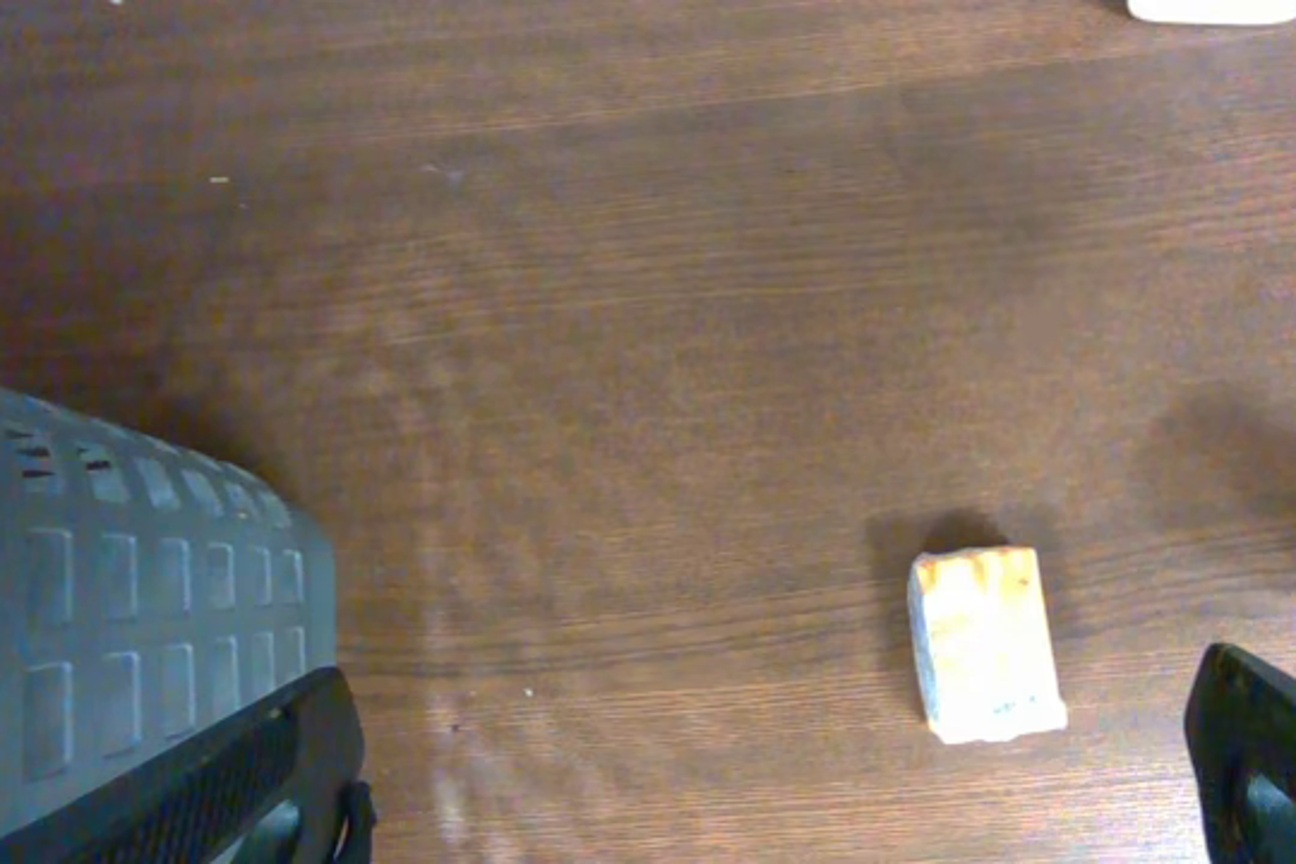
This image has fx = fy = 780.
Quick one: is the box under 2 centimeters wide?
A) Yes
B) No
B
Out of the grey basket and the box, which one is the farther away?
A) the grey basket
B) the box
B
